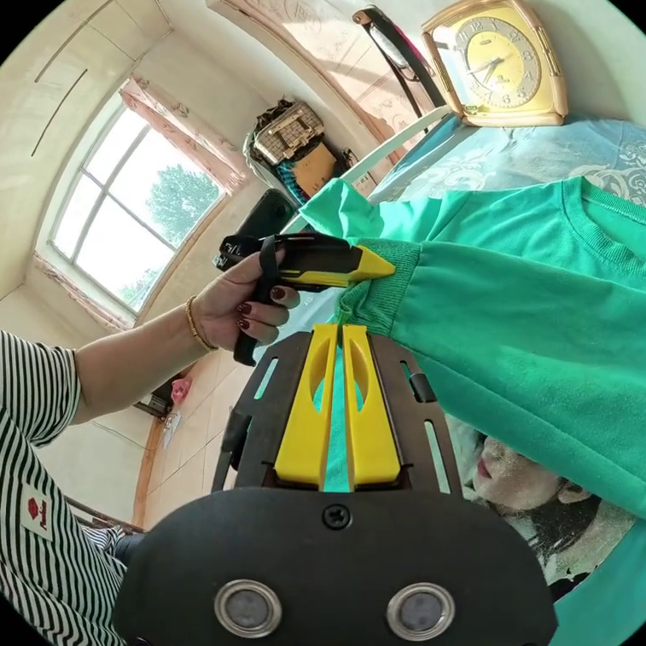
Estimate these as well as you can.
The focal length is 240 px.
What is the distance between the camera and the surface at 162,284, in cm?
~267.9 centimeters
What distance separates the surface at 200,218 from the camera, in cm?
~244.2 centimeters
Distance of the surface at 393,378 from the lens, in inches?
~3.4 inches
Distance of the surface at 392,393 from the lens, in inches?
~3.1 inches
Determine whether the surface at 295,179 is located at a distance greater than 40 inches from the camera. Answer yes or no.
Yes
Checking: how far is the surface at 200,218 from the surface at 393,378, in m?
~3.029 meters
